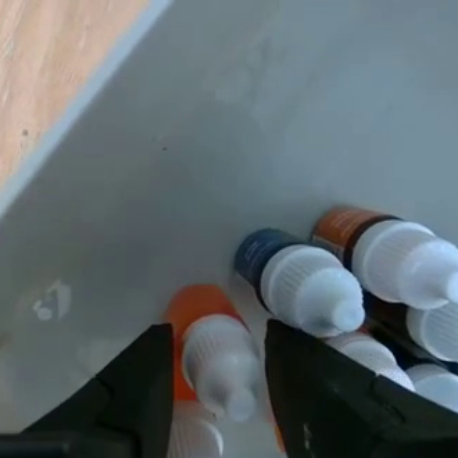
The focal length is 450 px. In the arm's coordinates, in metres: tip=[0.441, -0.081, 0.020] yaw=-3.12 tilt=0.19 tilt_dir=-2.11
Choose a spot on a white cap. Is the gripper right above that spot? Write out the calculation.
White cap: at (221, 360)
Where the gripper would land: (216, 332)
Gap right in the image ≈ -0.003 m
Gap up in the image ≈ 0.001 m
Image right, in the arm's axes = (cos(yaw), sin(yaw)) = (cos(-3.12), sin(-3.12)) = (-1.000, -0.022)
Image up, in the arm's axes = (-sin(yaw), cos(yaw)) = (0.022, -1.000)
Move = gap right × image right + gap up × image up = -0.003 × (-1.000, -0.022) + 0.001 × (0.022, -1.000) = (0.003, -0.001) m
New position = tip + move = (0.441, -0.081) + (0.003, -0.001) = (0.444, -0.082) m
Distance to move = √(0.003² + (-0.001)²) = 0.003 m
Lined up (within 0.02 m)? 0.003 < 0.02, so yes
